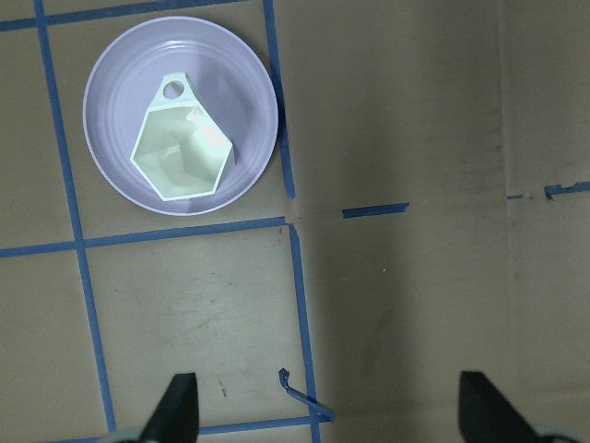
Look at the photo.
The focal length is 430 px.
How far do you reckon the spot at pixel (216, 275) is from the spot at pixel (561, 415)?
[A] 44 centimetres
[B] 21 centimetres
[A]
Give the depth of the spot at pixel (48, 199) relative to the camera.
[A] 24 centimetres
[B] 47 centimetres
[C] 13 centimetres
[B]
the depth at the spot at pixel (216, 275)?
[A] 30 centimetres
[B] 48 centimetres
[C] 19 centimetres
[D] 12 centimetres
[B]
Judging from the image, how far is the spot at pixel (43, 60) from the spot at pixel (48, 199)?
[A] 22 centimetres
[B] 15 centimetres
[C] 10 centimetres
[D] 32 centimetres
[B]
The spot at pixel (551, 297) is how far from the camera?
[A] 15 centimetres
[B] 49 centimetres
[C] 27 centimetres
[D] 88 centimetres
[B]
